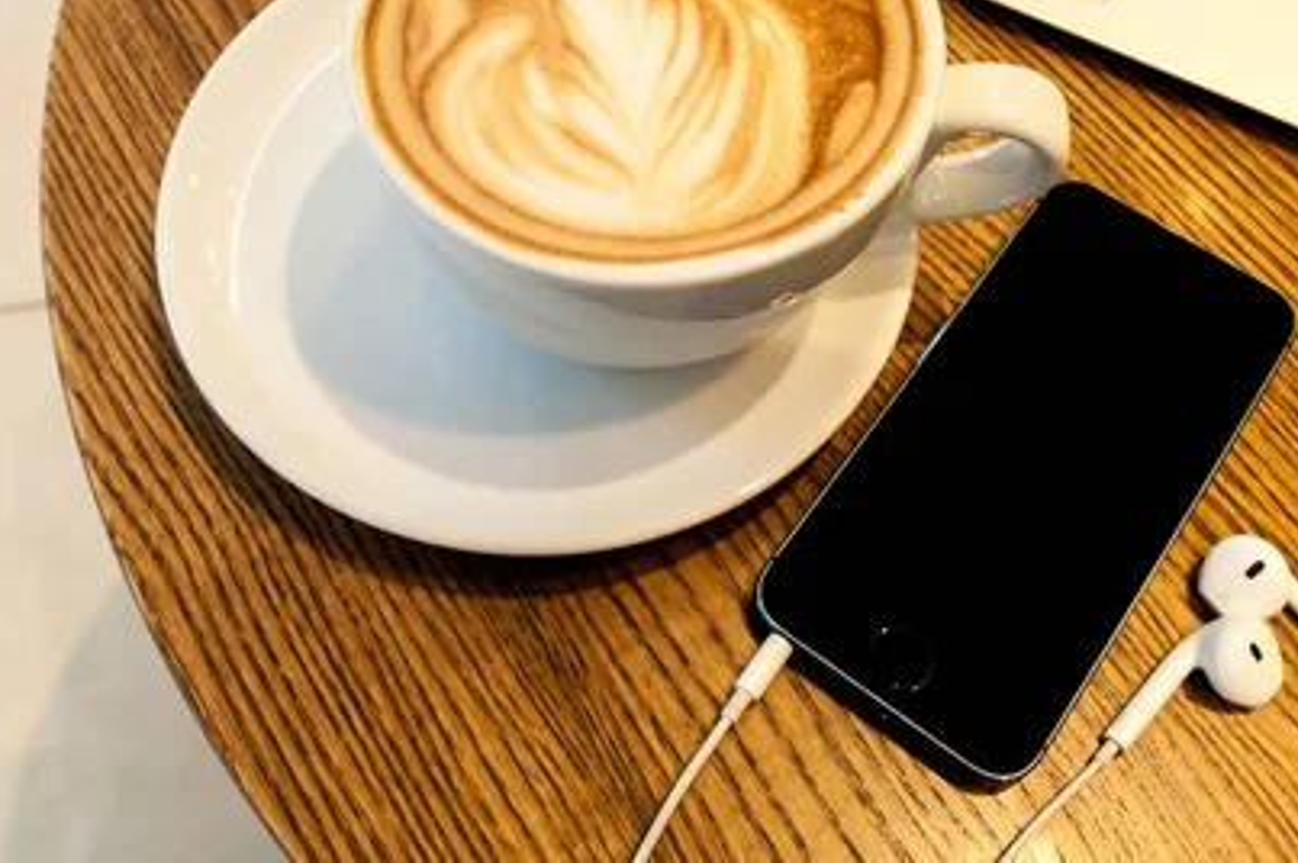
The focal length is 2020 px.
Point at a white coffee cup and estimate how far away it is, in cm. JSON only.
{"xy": [774, 262], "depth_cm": 37.0}
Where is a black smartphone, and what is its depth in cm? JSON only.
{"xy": [1029, 481], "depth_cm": 41.7}
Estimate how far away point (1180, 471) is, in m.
0.421
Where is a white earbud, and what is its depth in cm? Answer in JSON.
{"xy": [1270, 594], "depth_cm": 40.7}
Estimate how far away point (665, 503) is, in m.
0.407
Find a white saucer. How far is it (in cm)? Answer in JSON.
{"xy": [433, 359], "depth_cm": 42.8}
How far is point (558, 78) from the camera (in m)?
0.408
